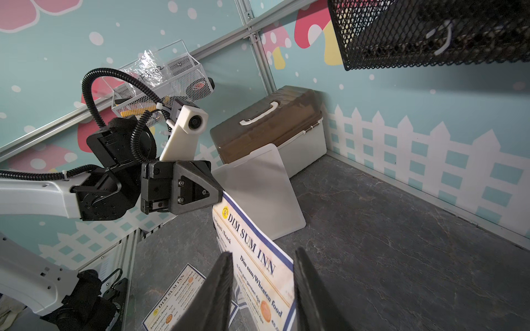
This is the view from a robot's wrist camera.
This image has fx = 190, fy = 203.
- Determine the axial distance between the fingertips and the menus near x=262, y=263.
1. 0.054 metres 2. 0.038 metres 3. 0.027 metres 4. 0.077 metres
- 3. 0.027 metres
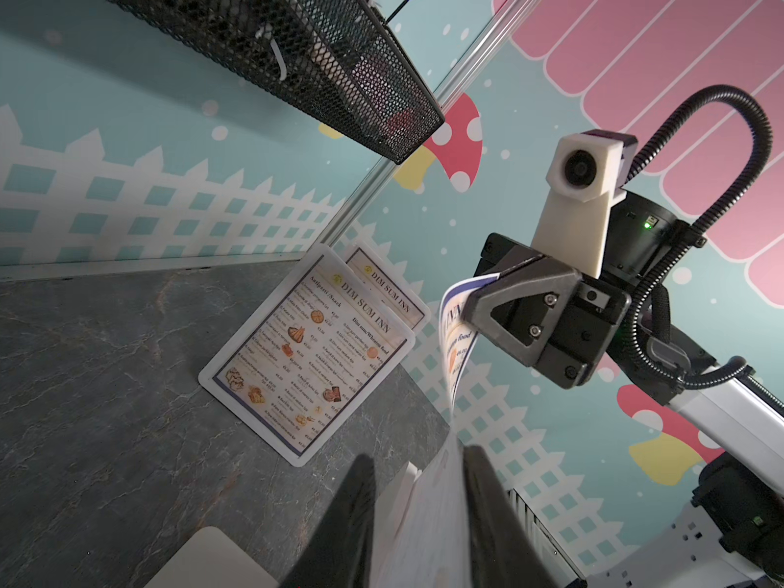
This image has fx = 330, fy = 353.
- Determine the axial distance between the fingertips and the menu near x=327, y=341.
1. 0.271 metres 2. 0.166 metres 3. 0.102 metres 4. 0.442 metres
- 1. 0.271 metres
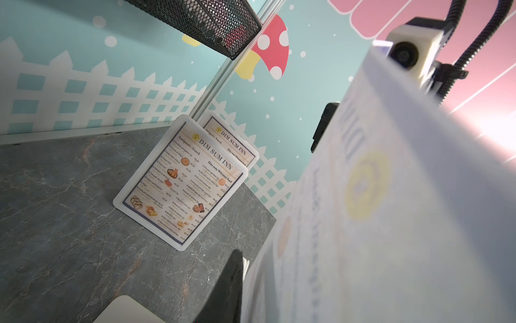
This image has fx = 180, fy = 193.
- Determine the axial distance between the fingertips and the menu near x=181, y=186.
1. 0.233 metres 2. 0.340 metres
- 1. 0.233 metres
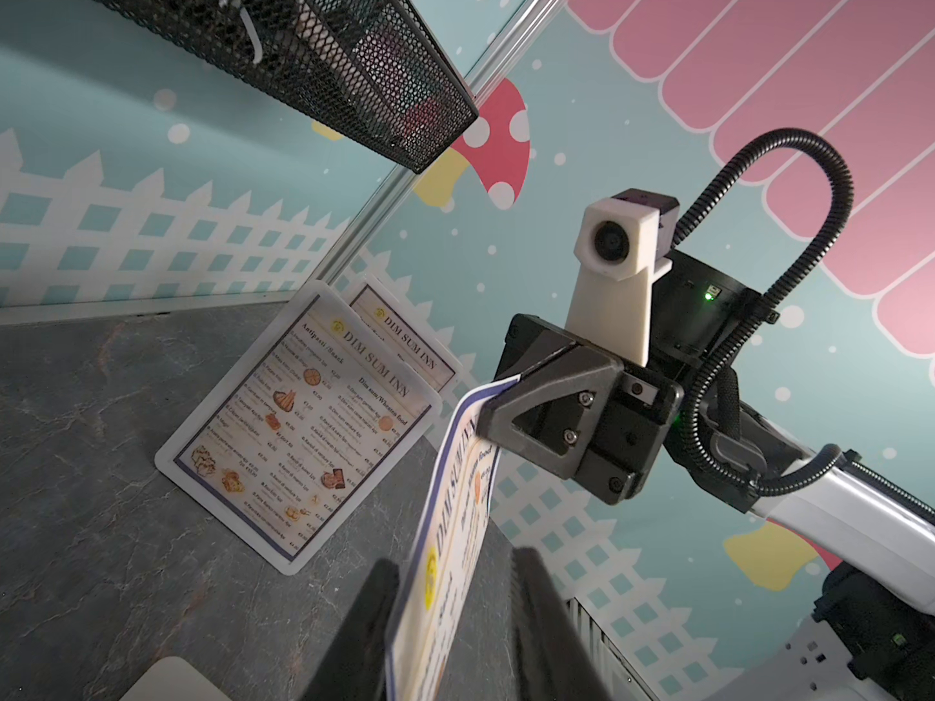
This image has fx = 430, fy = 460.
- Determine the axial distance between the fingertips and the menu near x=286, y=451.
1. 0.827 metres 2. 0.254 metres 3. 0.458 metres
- 2. 0.254 metres
